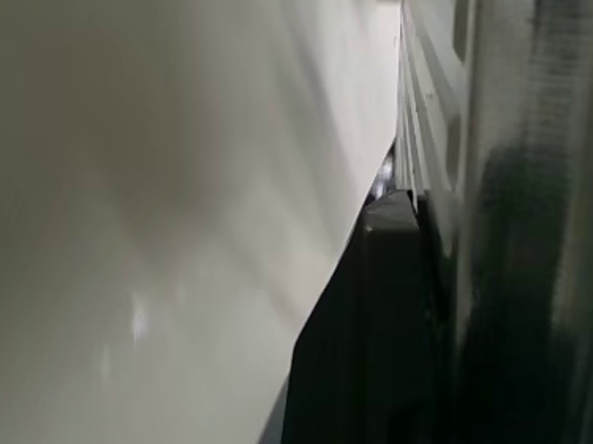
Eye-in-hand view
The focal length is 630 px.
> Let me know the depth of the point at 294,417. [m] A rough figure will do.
0.06 meters.
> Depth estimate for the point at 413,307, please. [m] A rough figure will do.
0.06 meters.
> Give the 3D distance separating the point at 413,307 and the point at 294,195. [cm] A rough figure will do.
17 centimeters.
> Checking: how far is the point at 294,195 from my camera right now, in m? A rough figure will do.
0.23 meters.
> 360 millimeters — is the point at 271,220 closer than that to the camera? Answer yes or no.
Yes.
